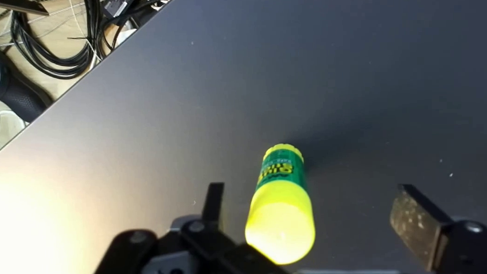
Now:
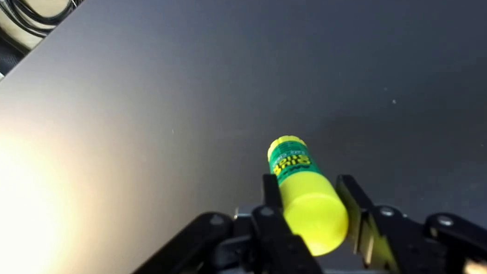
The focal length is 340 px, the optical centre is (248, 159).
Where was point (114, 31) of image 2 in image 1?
[133, 94]
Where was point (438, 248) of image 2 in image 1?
on the gripper
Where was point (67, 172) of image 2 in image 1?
[74, 244]
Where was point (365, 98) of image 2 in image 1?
[417, 170]
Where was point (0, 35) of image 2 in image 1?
[16, 76]
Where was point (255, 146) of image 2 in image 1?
hidden
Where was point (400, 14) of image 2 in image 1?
[459, 79]
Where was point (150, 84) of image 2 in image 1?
[170, 151]
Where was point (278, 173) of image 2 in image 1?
moved
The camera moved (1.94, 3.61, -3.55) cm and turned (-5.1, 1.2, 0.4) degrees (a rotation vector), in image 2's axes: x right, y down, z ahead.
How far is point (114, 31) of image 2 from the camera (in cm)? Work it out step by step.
In image 1: (133, 94)
Lens distortion: small
Without the rotation = (133, 94) rotated by (5.1, -1.2, -0.4) degrees = (122, 62)
Parallax in y = 62 - 31 = 31 px
Pixels from centre = 62 - 159 = -97 px
Depth = (focal length * move down - pixels from centre * move ahead) / parallax = (340 * 3.61 - (-97) * (-3.55)) / 31 = (1227.4 - 344.35) / 31 = 883.05 / 31 = 28.5 cm
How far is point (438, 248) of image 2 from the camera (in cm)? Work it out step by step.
In image 1: it moves with the camera, so can't triangulate
Depth ~ 11.6 cm
